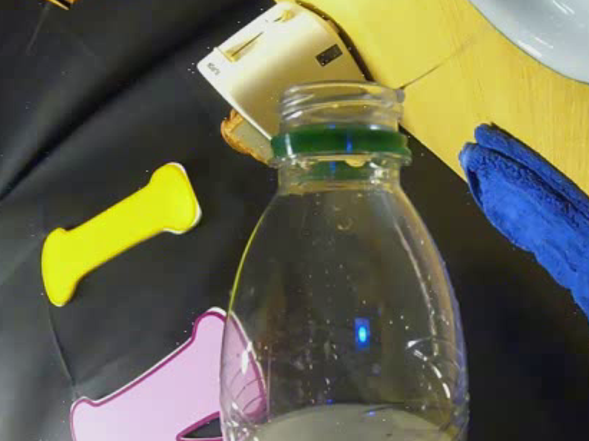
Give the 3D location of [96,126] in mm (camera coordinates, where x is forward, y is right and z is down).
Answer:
(897, -413, -238)

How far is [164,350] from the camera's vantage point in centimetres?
53.1

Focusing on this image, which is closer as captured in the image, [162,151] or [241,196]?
[241,196]

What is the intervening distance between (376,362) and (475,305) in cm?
38.3

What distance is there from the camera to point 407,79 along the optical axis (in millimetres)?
458

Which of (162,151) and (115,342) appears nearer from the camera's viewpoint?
(115,342)

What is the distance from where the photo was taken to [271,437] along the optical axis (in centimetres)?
8.8

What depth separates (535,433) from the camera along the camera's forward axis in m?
0.332

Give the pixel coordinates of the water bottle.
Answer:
(344, 383)

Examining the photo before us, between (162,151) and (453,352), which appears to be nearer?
(453,352)

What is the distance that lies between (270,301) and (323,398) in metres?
0.025

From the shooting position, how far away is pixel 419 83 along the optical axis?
1.433 feet

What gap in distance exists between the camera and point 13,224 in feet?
2.792

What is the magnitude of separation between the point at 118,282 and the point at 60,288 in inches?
5.20

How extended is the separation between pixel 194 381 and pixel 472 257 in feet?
1.129

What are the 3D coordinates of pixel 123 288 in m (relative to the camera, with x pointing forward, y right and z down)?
(0.615, -0.241, 0.099)

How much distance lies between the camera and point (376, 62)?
49.6cm

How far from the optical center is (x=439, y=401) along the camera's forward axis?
0.087 metres
